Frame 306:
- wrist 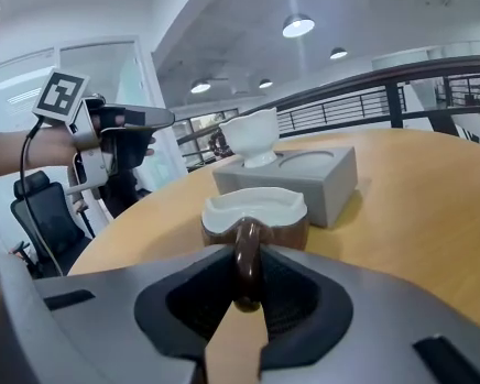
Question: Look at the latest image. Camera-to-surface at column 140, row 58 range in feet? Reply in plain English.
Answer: The surface at column 140, row 58 lies at roughly 4.6 feet from the camera.

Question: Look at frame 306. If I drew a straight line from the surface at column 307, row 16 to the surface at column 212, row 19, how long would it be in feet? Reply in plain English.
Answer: Measured point to point, the surface at column 307, row 16 and the surface at column 212, row 19 are 6.9 feet apart.

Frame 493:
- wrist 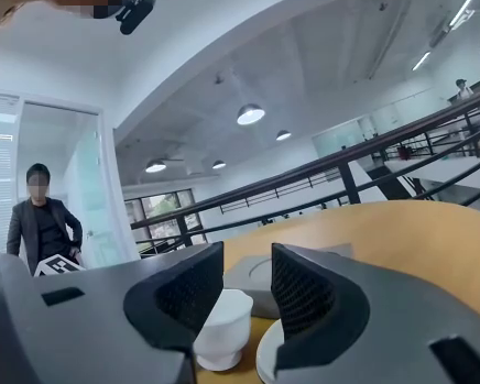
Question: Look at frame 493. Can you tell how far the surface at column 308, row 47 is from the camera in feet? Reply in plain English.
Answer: Seen from the camera, the surface at column 308, row 47 lies at a depth of 8.8 feet.

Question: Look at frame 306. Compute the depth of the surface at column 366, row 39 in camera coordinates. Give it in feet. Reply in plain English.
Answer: The surface at column 366, row 39 appears at a camera distance of 8.9 feet.

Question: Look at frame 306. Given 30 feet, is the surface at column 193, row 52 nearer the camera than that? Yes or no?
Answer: Yes.

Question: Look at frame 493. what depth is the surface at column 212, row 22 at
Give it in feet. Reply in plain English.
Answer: Looking through the camera, the surface at column 212, row 22 is about 3.2 feet away.

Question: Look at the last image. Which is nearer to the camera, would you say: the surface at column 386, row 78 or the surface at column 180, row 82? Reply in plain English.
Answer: Of the two, the surface at column 386, row 78 and the surface at column 180, row 82, the one nearest the camera is the surface at column 180, row 82.

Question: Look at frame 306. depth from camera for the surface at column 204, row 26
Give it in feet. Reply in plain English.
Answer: The surface at column 204, row 26 lies at roughly 8.0 feet from the camera.

